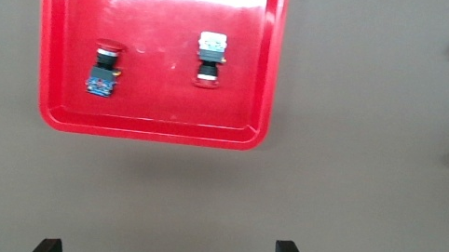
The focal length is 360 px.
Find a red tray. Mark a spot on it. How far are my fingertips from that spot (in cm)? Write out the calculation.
Where the fingertips would meet: pixel (170, 248), depth ~ 16.4 cm
Red tray: pixel (149, 0), depth ~ 51.3 cm
Ahead = object depth - fingertip depth = 51.3 - 16.4 = 34.9 cm
Right of the fingertips ~ -5.1 cm
Down from the fingertips ~ -22.1 cm
Total distance = sqrt(ahead**2 + right**2 + down**2) = sqrt(34.9**2 + (-5.1)**2 + (-22.1)**2) = 41.6 cm
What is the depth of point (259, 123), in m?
0.524
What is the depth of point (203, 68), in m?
0.513
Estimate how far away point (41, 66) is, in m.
0.505
